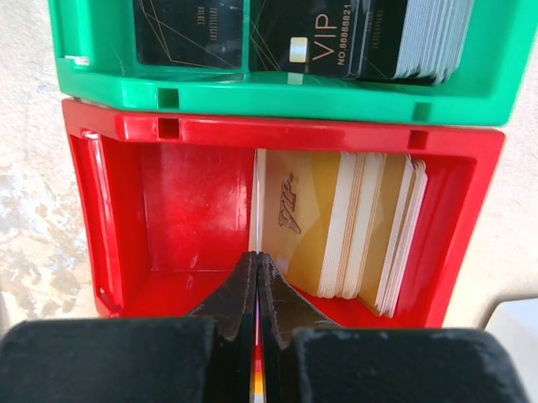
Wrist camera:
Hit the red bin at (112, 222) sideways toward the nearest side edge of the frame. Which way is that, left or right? left
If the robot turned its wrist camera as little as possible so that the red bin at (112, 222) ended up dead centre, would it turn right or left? left
